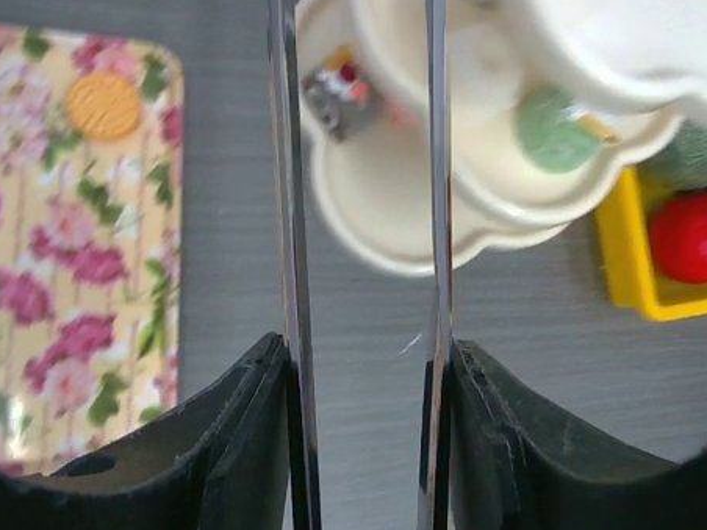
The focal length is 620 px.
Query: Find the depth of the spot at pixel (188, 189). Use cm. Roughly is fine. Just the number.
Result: 45
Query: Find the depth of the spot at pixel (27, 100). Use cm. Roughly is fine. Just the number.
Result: 43
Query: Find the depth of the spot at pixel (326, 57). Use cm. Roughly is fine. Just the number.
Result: 46
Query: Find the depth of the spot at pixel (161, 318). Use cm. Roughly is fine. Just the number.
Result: 43
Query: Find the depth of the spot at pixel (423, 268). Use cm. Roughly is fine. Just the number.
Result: 47
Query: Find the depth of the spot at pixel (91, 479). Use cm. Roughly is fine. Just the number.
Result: 7
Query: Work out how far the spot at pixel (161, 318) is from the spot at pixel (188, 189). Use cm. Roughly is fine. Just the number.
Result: 9
